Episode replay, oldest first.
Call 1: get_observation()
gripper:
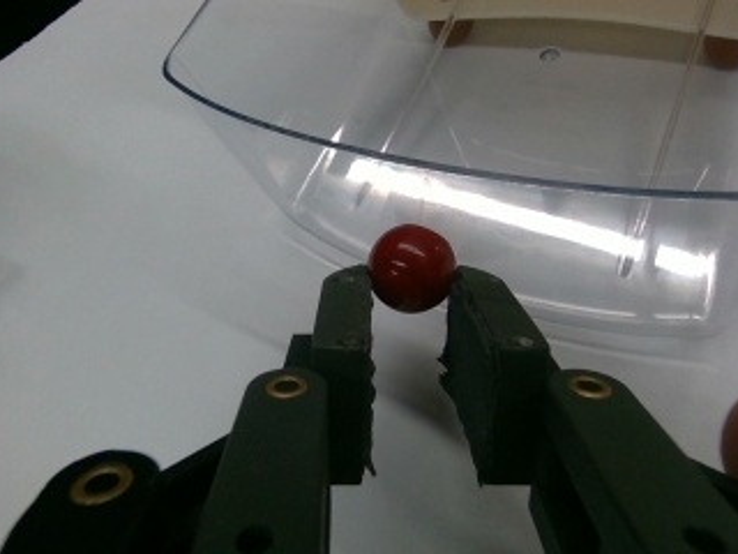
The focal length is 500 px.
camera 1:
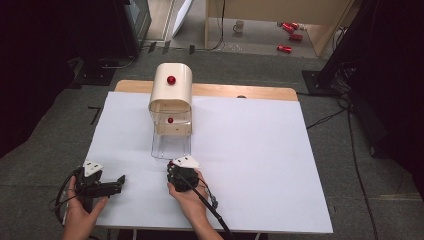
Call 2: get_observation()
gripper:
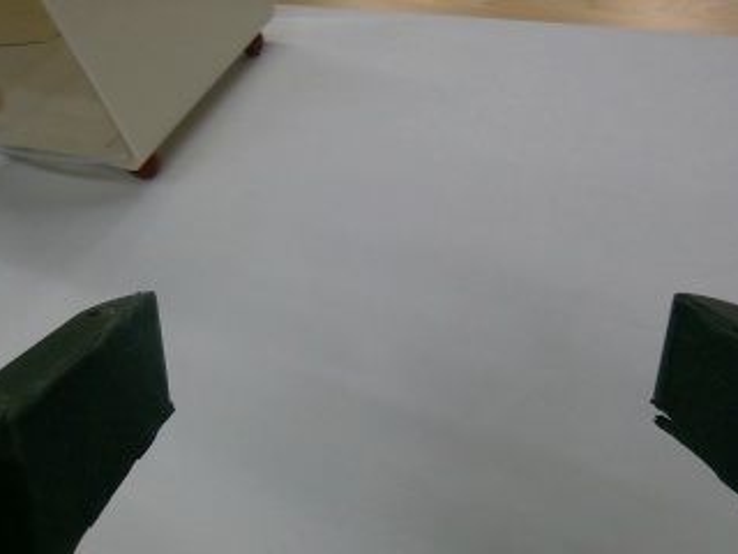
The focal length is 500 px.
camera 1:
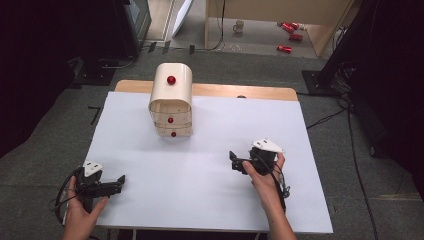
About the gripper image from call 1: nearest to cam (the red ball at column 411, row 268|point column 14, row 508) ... the red ball at column 411, row 268
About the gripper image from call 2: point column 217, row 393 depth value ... 0.181 meters
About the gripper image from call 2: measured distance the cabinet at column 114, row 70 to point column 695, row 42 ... 0.293 meters
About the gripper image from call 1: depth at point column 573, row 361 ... 0.115 meters
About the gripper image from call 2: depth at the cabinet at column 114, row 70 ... 0.213 meters
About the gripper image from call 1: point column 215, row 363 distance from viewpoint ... 0.135 meters
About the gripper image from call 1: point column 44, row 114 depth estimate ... 0.234 meters
